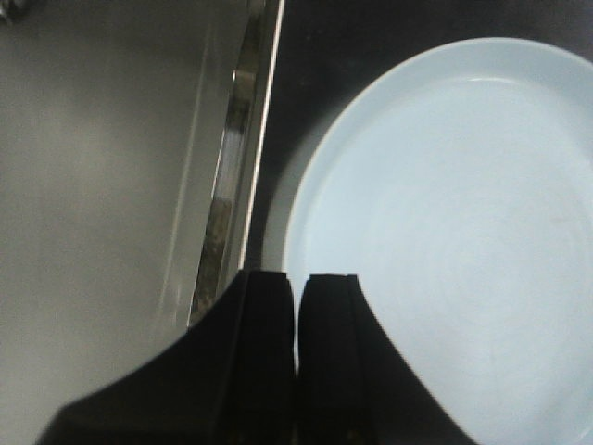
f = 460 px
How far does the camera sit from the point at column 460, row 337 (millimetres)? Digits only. 187
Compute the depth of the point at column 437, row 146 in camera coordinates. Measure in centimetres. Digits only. 19.0
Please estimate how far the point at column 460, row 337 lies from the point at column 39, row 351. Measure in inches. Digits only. 34.9
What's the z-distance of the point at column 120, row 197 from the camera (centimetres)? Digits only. 90.1
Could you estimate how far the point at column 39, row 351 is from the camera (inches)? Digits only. 33.9
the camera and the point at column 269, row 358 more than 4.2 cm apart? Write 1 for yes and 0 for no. 1
